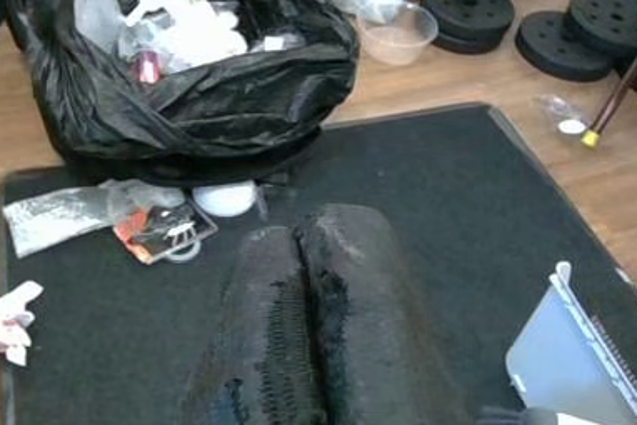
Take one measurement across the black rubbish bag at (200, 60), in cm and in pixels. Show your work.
Actual size ≈ 45.7 cm
Edges: (29, 60), (356, 60)
Size in pixels = 356 - 29 = 327 px
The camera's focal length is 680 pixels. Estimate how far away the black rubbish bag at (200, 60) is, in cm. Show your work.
Depth = focal length * actual size / size in pixels = 680 * 45.7 / 327 = 95.0 cm
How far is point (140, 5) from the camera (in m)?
1.042
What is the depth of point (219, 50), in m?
1.003
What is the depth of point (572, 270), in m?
0.984
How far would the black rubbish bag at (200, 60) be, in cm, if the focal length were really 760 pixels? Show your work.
Depth = focal length * actual size / size in pixels = 760 * 45.7 / 327 = 106.2 cm
